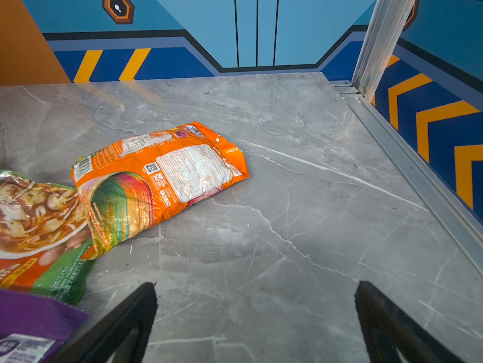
### If the green packet near (31, 235) were pushed a little toward the left edge of the frame, would it get farther from the centre?
yes

### Pushing it toward the image centre, which direction does the green packet near (31, 235) go: right or left?
right

### Suppose someone stood far beyond both objects, looking straight back toward the camera. Which would be farther from them, the purple plastic packet near (23, 325) or the green packet near (31, 235)?
the purple plastic packet

### If this photo were flipped top to bottom, which half would the purple plastic packet near (23, 325) appear in, left or right?
left

### Would it be wrong to say the purple plastic packet near (23, 325) is in the right half of the picture?
yes

